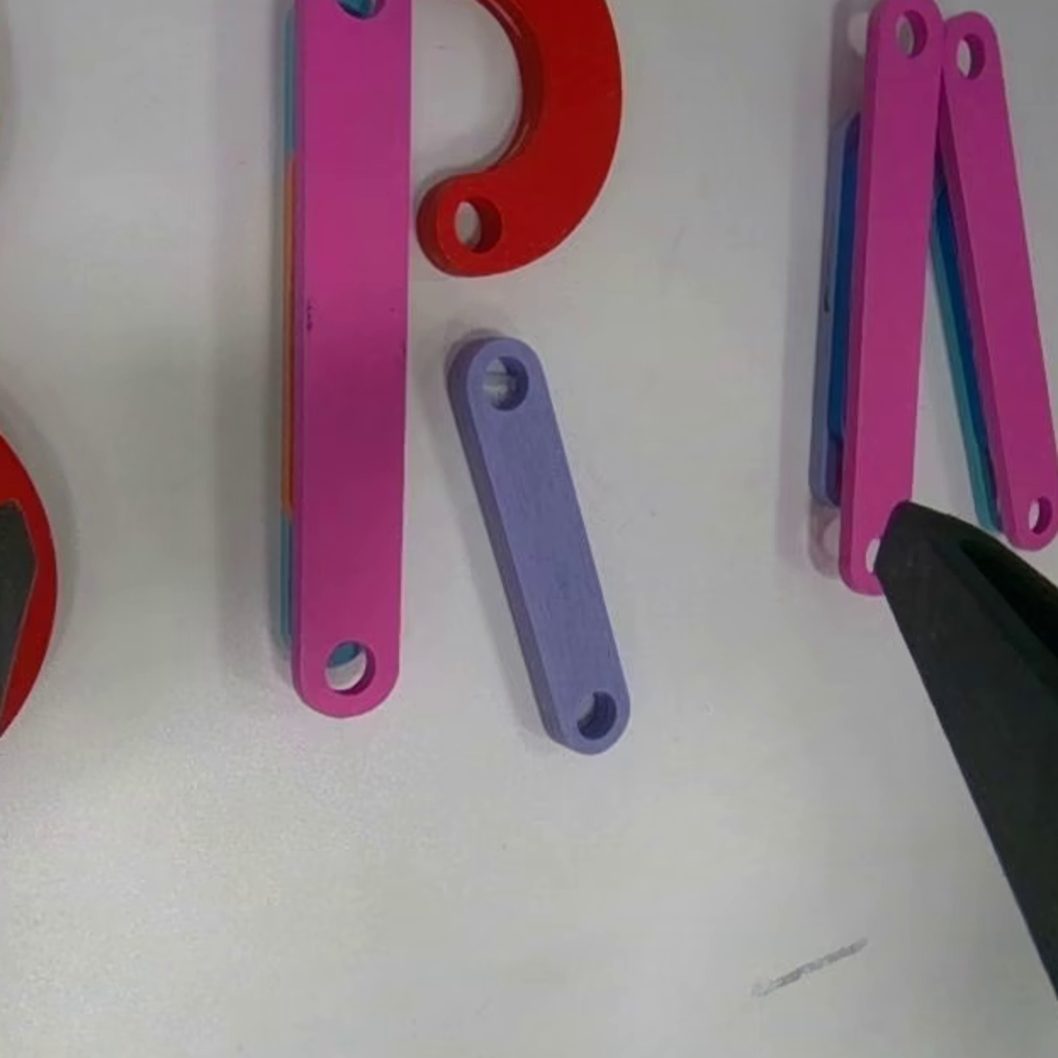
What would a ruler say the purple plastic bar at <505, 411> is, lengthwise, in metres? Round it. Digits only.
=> 0.09
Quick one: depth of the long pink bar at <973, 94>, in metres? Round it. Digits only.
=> 0.24
